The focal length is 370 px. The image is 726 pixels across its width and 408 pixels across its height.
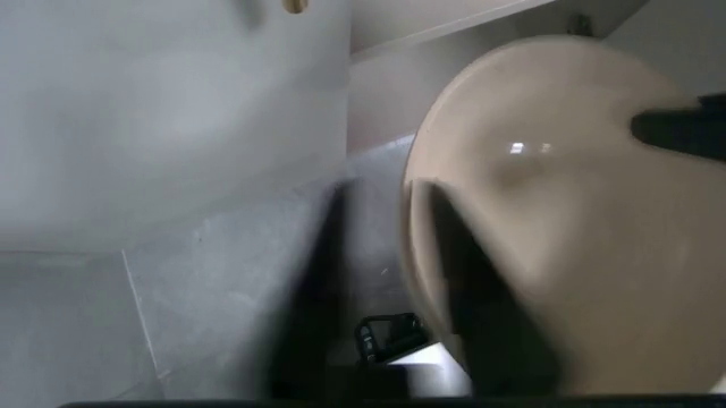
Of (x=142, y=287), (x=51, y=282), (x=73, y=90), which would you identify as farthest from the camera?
(x=142, y=287)

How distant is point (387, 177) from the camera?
0.711 metres

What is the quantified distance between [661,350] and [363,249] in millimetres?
580

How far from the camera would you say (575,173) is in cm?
14.8

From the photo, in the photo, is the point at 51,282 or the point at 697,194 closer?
the point at 697,194

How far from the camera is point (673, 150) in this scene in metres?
0.129

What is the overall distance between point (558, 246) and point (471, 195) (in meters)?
0.042

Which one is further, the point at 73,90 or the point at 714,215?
the point at 73,90

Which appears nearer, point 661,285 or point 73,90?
point 661,285

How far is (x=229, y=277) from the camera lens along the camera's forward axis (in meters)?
0.666

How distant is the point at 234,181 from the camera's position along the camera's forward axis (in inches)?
18.09

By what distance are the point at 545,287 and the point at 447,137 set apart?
72 millimetres

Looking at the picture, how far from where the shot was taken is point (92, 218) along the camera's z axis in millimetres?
388

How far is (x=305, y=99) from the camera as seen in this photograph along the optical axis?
31.9 centimetres

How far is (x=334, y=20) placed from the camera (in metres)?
0.228

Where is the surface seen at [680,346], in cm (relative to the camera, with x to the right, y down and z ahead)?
(10.5, 4.5, 12.0)

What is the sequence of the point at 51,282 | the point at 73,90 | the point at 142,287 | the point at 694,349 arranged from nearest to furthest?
1. the point at 694,349
2. the point at 73,90
3. the point at 51,282
4. the point at 142,287

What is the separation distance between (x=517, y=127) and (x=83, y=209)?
392 millimetres

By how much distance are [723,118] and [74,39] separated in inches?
9.75

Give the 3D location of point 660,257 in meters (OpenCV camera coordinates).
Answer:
(0.111, 0.018, 0.135)

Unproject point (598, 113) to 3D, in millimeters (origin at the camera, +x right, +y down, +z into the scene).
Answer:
(89, -35, 137)

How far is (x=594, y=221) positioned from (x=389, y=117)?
47.7 cm

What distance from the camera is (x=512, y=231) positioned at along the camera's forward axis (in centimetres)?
14.9
